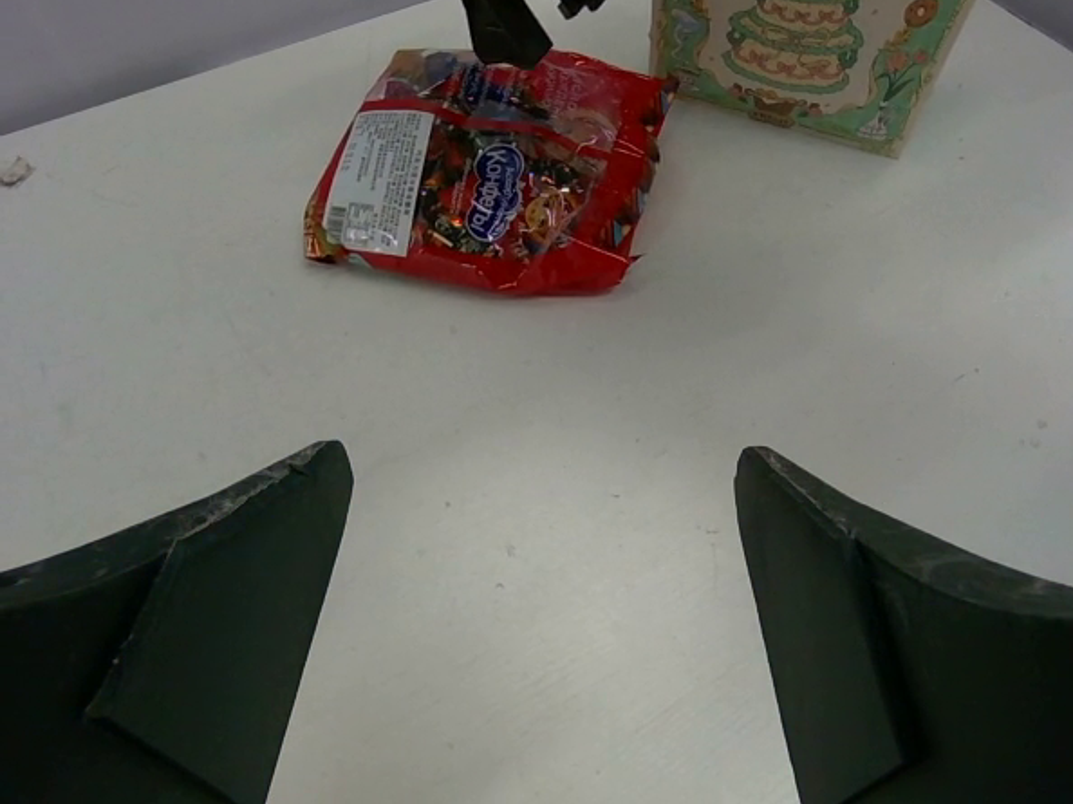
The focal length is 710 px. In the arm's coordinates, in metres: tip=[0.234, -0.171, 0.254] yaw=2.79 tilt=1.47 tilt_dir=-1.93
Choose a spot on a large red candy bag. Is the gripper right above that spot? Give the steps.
Large red candy bag: at (499, 179)
Going straight down, the gripper lands at: (539, 684)
Error right in the image ≈ -0.033 m
Error up in the image ≈ 0.300 m
Image right, in the arm's axes = (cos(yaw), sin(yaw)) = (cos(2.79), sin(2.79)) = (-0.939, 0.344)
Image up, in the arm's axes = (-sin(yaw), cos(yaw)) = (-0.344, -0.939)
Move = error right × image right + error up × image up = -0.033 × (-0.939, 0.344) + 0.300 × (-0.344, -0.939) = (-0.072, -0.293) m
Goal = tip + move = (0.234, -0.171) + (-0.072, -0.293) = (0.162, -0.464) m
Distance to move = √((-0.072)² + (-0.293)²) = 0.302 m
Lined up (within 0.02 m)? 0.302 ≥ 0.02, so no
